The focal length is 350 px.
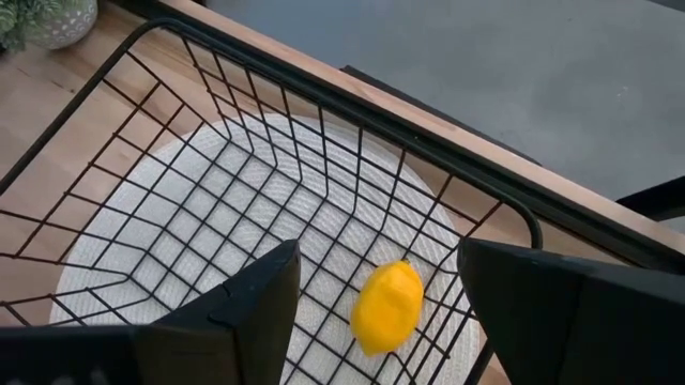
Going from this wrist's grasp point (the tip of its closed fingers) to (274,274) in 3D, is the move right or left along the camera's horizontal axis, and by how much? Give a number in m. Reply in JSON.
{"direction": "left", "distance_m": 0.027}

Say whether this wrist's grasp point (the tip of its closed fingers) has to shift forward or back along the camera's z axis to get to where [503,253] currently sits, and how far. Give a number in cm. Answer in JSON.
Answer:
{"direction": "back", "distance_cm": 2.5}

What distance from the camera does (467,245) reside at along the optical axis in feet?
0.327

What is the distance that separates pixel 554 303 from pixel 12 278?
17.63 inches

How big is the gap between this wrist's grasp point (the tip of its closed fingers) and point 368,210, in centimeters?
20.3

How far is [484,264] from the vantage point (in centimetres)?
8.9

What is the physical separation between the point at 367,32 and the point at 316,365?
137.6cm

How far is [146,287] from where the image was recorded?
1.020 ft

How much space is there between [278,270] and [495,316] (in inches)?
2.12

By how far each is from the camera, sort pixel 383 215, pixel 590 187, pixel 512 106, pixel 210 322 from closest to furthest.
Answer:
pixel 210 322
pixel 383 215
pixel 590 187
pixel 512 106

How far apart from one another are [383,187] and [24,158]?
25.6 cm

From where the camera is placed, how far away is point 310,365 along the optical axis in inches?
11.03

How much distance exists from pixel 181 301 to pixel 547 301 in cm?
31.0

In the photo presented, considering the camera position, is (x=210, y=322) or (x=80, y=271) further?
(x=80, y=271)

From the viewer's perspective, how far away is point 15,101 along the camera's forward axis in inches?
15.14

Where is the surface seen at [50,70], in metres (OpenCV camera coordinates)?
(-0.340, -0.142, 0.391)

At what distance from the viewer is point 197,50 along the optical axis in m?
0.382

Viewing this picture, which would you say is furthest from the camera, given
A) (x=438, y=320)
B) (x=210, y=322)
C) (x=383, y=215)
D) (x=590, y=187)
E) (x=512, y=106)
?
(x=512, y=106)

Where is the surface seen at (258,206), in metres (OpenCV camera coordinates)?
(-0.084, 0.012, 0.322)

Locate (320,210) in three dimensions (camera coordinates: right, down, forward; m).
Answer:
(-0.025, 0.015, 0.315)

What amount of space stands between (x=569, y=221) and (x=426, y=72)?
1.148m

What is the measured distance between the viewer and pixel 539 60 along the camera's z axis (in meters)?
1.289

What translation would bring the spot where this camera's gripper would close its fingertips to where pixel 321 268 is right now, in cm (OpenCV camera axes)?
(-3.4, 4.6, 19.0)

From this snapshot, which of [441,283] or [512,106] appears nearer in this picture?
[441,283]

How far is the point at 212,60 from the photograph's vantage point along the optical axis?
37.8 cm

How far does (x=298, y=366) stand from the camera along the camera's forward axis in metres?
0.280

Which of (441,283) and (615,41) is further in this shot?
(615,41)
